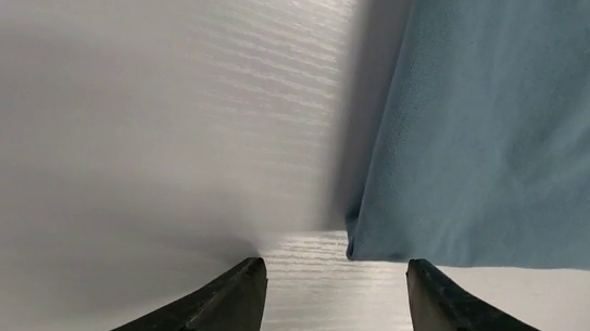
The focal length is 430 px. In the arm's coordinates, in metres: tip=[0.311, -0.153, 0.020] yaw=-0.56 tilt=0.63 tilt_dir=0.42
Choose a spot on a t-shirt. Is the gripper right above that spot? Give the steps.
T-shirt: at (522, 105)
Going straight down, the gripper lands at: (324, 254)
Offset right in the picture ≈ 0.074 m
Offset up in the picture ≈ 0.051 m
Picture right, in the arm's axes = (cos(yaw), sin(yaw)) = (cos(-0.56), sin(-0.56)) = (0.847, -0.531)
Picture up, in the arm's axes = (-sin(yaw), cos(yaw)) = (0.531, 0.847)
Move = offset right * picture right + offset up * picture up = 0.074 * (0.847, -0.531) + 0.051 * (0.531, 0.847) = (0.090, 0.004) m
New position = tip + move = (0.311, -0.153) + (0.090, 0.004) = (0.401, -0.149) m
Length of the move = sqrt(0.090^2 + 0.004^2) = 0.090 m
Lined up (within 0.02 m)? 0.090 >= 0.02, so no
